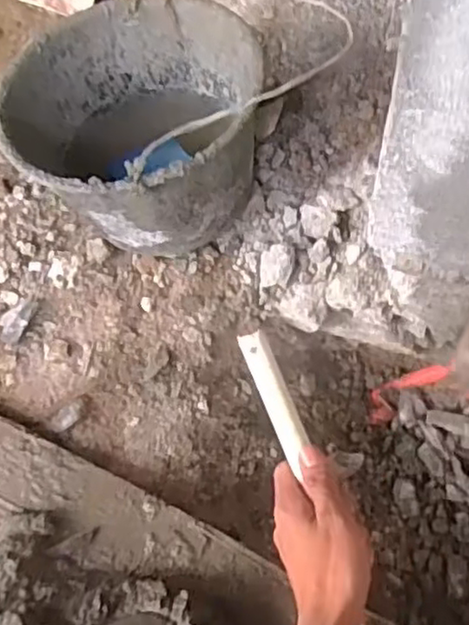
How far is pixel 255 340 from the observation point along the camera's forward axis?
535 mm

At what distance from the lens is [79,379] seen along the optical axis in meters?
0.73

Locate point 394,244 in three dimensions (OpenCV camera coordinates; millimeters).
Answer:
(132, -56, 557)

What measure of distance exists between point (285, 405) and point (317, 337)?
31.9cm

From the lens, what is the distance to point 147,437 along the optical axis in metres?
0.71

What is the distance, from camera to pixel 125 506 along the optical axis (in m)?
0.66

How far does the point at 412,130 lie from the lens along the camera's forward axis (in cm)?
42.1

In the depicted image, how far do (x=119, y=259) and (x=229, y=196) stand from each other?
0.16 m

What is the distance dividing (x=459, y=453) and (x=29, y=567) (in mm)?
480

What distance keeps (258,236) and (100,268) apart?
0.585 ft

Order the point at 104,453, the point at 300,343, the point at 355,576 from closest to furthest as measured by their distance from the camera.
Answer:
the point at 355,576 < the point at 104,453 < the point at 300,343

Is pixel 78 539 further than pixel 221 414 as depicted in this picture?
No

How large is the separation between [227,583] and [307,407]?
0.770ft

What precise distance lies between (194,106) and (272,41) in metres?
0.14

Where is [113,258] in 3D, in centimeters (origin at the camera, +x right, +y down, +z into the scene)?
(-13.3, -6.1, 77.6)

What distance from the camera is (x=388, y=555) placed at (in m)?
0.74

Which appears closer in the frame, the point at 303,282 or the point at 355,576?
the point at 355,576

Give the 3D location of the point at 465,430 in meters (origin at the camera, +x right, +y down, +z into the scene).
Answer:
(0.270, 0.137, 0.793)

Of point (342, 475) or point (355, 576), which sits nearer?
point (355, 576)

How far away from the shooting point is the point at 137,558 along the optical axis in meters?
0.65

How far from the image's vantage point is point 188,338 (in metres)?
0.75

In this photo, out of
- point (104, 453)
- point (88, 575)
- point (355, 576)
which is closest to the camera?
point (355, 576)

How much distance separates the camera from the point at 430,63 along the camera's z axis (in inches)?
14.43
